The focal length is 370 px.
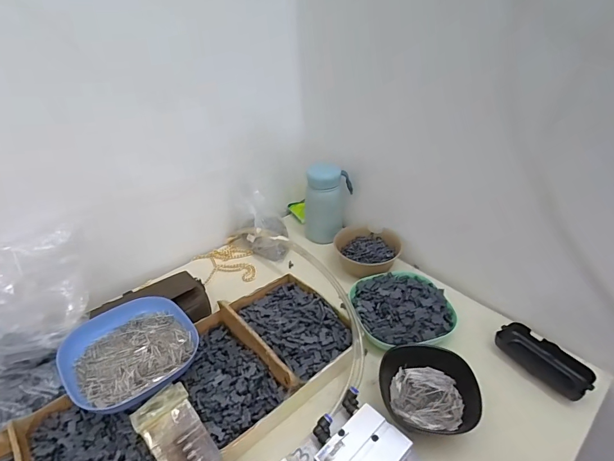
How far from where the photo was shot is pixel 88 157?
32.08 inches

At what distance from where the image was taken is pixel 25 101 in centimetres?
75.3

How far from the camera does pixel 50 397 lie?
440mm

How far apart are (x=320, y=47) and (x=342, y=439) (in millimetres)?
570

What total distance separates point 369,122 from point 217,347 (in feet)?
1.361

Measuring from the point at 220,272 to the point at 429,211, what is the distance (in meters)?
0.367

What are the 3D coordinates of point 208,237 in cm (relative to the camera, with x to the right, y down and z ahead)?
(-23.0, 1.7, 86.2)

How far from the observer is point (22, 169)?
2.501 feet

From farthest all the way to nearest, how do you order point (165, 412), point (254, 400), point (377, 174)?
point (377, 174) → point (254, 400) → point (165, 412)

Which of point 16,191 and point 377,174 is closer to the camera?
point 377,174

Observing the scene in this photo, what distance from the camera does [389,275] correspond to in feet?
1.929

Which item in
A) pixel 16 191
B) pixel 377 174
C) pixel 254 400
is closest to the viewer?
pixel 254 400

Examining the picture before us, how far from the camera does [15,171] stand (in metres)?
0.755

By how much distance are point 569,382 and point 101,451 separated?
544 millimetres

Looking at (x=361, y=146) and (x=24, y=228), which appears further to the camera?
(x=24, y=228)

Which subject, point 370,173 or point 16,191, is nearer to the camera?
point 370,173

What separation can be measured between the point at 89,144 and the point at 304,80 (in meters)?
0.506

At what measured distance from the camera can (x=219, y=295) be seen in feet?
1.976

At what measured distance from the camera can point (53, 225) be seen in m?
0.801

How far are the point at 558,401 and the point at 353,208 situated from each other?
1.379 feet

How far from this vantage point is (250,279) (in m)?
0.638

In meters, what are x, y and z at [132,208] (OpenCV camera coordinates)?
(-0.410, -0.051, 0.866)

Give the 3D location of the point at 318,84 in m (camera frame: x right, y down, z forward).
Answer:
(0.020, -0.259, 0.651)
